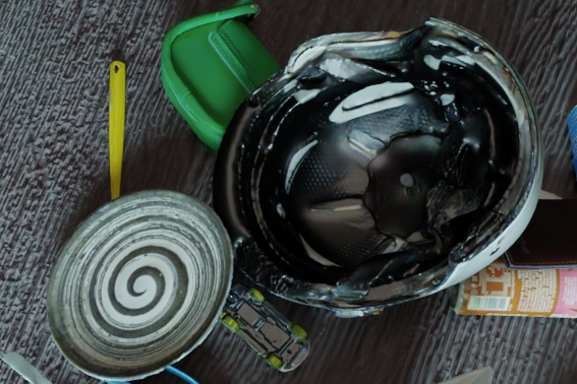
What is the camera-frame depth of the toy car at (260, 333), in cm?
82.6
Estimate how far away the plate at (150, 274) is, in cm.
80.2
